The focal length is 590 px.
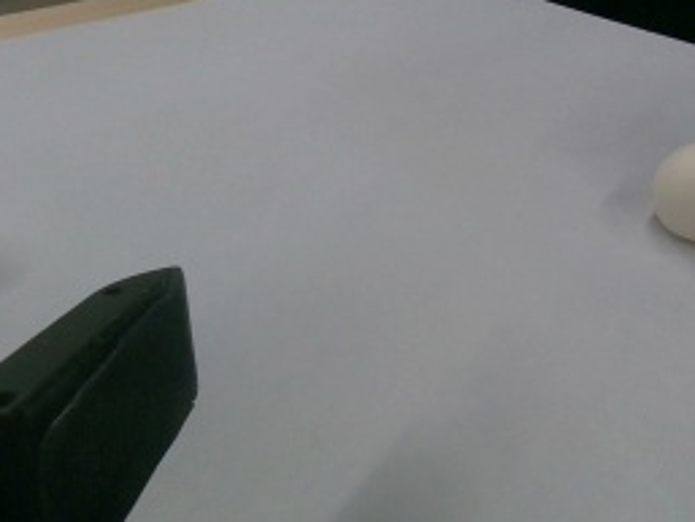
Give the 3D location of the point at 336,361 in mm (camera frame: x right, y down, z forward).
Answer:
(-3, 31, 183)

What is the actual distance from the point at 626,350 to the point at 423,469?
0.271ft

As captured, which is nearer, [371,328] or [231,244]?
[371,328]

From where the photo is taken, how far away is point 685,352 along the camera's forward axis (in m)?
0.18

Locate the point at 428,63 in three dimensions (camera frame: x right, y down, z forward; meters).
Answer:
(0.051, -0.122, 0.358)

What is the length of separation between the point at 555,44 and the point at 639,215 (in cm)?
20.0

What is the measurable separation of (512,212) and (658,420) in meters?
0.11

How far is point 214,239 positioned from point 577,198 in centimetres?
15.4

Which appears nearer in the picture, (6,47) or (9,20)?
(6,47)

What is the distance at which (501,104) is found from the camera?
0.32m

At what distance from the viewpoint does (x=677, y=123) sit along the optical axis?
311 mm

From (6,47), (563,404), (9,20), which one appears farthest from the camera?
(9,20)

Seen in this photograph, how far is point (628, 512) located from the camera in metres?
0.14

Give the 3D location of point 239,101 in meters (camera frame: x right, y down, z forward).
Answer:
(-0.055, -0.083, 0.311)

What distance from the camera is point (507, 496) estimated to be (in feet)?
0.49

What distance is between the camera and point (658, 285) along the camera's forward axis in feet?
0.69

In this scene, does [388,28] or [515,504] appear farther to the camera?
[388,28]

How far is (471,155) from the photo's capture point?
277 millimetres

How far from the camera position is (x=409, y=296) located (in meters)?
0.20

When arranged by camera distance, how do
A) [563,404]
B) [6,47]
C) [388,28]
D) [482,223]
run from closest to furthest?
1. [563,404]
2. [482,223]
3. [6,47]
4. [388,28]

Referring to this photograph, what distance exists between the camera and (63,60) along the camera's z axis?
336mm

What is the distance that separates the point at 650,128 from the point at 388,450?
246mm

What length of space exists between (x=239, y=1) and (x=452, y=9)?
0.16 m
